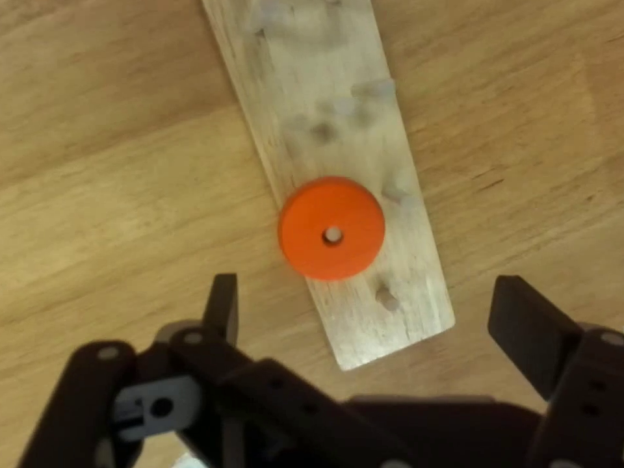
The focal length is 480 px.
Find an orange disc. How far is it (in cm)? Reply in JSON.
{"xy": [331, 223], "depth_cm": 17.6}
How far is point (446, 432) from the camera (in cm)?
8.8
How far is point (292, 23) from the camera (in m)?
0.16
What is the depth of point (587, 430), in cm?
7.8
